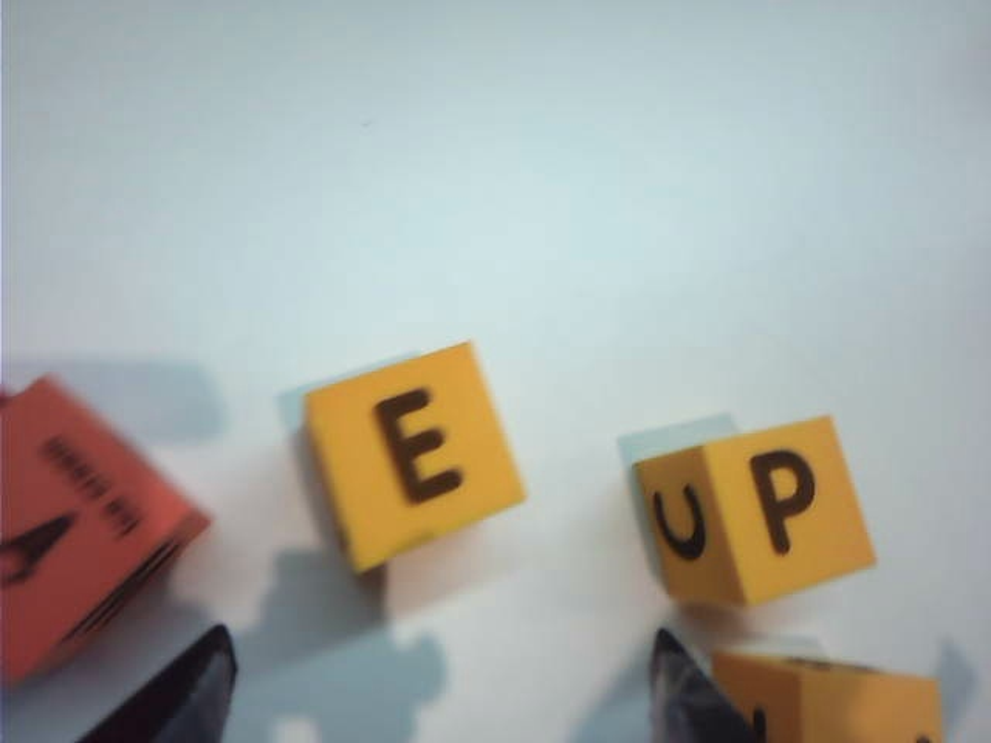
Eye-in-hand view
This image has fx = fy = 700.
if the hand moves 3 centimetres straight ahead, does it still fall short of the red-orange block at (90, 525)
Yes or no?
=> Yes.
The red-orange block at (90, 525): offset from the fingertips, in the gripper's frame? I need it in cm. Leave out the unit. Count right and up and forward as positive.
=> [-9.2, -3.5, 6.5]
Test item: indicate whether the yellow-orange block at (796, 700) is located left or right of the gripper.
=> right
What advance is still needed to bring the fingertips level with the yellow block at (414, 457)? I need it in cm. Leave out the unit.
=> 9.4
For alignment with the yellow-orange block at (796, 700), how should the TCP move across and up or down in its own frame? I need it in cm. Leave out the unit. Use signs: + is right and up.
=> [9.4, -10.8]
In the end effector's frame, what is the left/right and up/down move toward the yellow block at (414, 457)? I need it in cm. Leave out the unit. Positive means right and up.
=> [-1.8, -3.6]
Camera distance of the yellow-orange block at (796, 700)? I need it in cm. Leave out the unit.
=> 21.0
